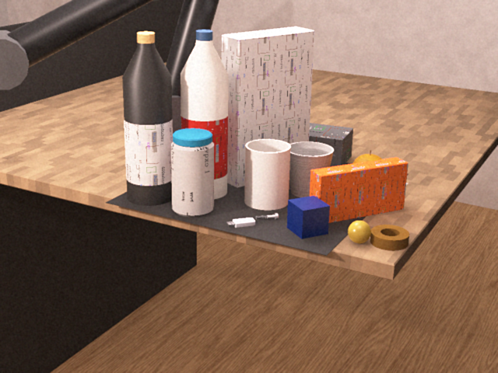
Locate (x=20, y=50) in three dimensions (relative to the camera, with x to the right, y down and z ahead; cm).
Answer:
(-39.7, -23.6, 132.0)

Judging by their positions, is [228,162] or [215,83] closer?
[215,83]

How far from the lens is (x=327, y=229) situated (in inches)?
51.09

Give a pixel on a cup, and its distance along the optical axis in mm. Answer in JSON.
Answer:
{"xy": [306, 164], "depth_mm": 1419}

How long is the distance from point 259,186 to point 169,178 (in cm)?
17.0

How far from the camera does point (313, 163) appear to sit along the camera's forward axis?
1.42 metres

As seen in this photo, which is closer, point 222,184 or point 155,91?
point 155,91

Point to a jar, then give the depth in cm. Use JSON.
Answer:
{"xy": [192, 172], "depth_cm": 132.2}

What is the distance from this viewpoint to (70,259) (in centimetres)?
236.2

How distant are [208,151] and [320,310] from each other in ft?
5.16

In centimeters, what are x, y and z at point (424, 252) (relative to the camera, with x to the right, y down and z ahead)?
(75.0, 28.4, 324.2)

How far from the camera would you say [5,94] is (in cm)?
199.5

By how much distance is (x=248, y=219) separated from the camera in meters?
1.33

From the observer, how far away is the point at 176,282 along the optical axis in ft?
9.68

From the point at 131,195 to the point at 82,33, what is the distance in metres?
0.31

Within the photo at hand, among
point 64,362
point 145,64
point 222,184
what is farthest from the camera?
point 64,362

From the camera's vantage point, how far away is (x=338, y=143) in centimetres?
159.5

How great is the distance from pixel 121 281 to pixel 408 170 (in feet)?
4.38

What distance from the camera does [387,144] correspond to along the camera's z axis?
5.885 feet
